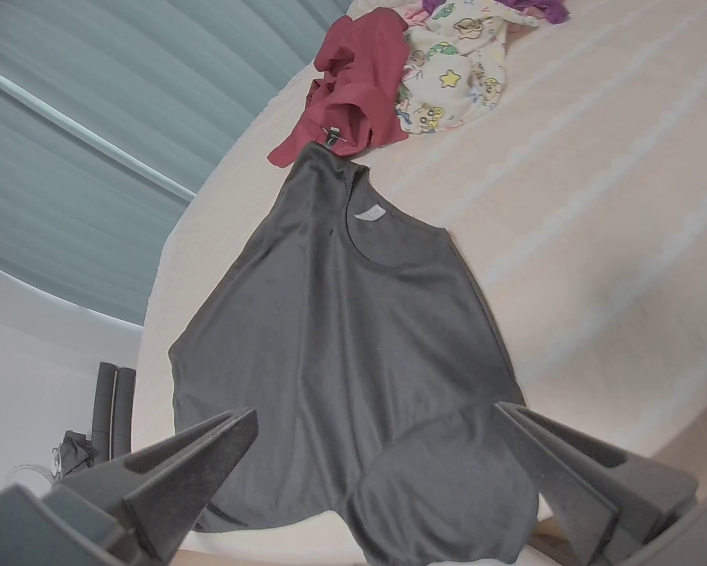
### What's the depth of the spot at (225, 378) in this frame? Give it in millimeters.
Maybe 368 millimeters.

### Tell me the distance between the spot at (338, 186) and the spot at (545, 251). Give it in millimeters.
About 261 millimeters apart.

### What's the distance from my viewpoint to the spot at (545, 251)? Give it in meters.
Around 0.165 meters.

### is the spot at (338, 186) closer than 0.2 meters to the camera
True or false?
False

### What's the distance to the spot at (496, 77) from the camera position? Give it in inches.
Maybe 9.1 inches.

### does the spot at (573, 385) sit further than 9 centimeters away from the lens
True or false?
True

